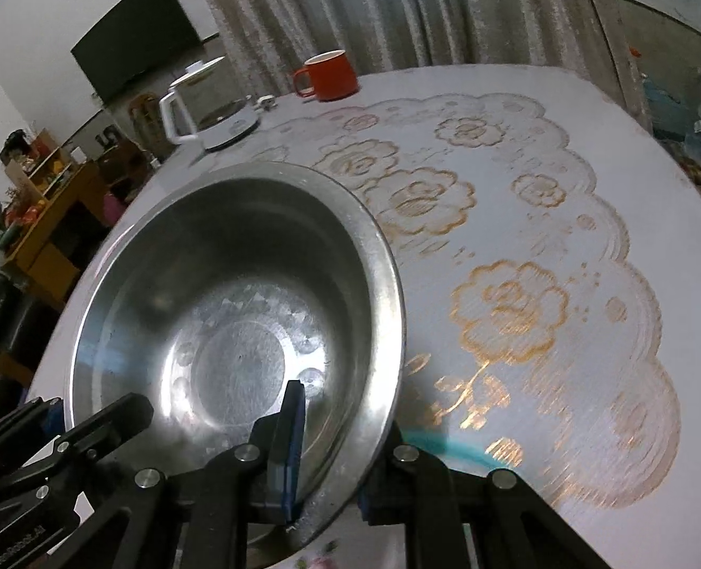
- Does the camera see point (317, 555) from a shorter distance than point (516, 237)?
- Yes
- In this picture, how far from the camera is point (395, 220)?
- Approximately 30.0 centimeters
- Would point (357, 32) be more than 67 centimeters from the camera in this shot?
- Yes
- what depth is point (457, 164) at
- Approximately 33.3 centimeters
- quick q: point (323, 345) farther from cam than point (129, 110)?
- No
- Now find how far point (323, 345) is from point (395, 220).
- Approximately 18.7 centimeters
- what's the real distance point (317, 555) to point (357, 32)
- Approximately 186.0 centimeters
